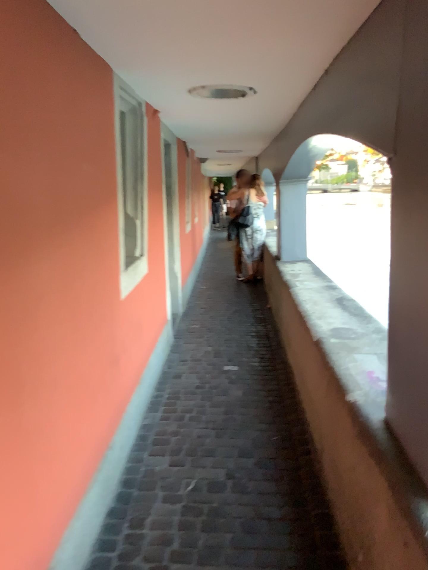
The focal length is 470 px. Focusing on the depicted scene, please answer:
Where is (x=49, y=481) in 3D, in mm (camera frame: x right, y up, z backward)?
(-515, -635, -1485)

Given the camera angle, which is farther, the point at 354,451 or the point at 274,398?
the point at 274,398

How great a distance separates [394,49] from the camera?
1358 mm

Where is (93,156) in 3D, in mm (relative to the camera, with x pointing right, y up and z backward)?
(-501, 516, -1984)

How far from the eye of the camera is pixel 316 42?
191 cm

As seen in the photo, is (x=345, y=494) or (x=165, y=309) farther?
(x=165, y=309)

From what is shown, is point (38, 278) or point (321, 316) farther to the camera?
point (321, 316)

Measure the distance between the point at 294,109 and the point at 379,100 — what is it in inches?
71.3

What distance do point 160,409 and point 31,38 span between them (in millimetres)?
2252

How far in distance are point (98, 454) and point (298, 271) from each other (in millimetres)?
2739

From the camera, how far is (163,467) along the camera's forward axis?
237 cm

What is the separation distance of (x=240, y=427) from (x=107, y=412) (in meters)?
0.92

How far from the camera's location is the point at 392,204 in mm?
1440

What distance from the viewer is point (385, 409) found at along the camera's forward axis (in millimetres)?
1568

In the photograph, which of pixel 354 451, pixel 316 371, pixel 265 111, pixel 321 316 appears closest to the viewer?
pixel 354 451

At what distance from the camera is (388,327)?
1540 millimetres

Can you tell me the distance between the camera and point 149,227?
347cm

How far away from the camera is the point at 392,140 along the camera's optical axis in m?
1.42

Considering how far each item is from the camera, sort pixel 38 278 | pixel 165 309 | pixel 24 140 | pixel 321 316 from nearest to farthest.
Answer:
pixel 24 140 < pixel 38 278 < pixel 321 316 < pixel 165 309

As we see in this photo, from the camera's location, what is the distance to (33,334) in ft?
4.51

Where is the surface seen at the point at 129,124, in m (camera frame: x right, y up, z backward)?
(-0.49, 0.90, -2.76)

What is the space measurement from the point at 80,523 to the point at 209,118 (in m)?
3.00

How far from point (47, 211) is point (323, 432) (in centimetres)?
172
